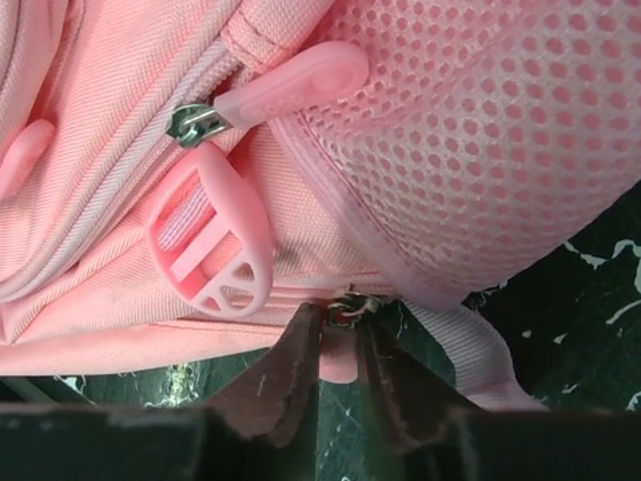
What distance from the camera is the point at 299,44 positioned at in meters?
0.104

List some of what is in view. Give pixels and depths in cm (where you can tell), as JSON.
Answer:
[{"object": "mesh pocket", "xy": [542, 123]}, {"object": "pink buckle", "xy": [218, 250], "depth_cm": 12.9}]

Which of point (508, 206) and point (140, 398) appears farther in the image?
point (140, 398)

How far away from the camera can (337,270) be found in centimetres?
12.6

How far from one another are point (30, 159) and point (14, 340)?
0.276ft

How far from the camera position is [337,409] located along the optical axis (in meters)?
0.176

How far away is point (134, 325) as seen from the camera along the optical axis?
6.49 inches

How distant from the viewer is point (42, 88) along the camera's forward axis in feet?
0.456

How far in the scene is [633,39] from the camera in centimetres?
8.2

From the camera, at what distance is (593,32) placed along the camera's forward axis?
0.084 metres

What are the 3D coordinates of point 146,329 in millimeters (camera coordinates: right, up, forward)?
(-56, -29, 173)

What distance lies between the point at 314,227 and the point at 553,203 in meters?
0.052

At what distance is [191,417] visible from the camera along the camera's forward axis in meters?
0.036

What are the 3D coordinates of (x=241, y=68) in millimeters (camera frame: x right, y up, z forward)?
(-16, 35, 108)

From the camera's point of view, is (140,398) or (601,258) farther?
(140,398)

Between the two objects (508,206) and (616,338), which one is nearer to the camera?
(508,206)

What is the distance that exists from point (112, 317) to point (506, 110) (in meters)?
0.131

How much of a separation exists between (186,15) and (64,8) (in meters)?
0.043
